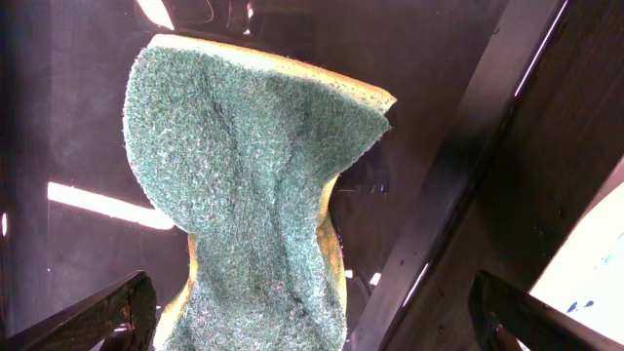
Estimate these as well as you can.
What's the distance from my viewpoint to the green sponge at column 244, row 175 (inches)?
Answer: approx. 3.4 inches
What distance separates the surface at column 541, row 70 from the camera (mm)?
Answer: approx. 110 millimeters
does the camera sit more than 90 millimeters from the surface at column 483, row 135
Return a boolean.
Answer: true
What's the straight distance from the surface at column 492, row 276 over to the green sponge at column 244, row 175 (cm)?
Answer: approx. 7.4 centimeters
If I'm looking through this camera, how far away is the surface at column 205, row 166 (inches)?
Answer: approx. 3.2 inches
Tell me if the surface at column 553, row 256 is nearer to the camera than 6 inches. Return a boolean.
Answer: true
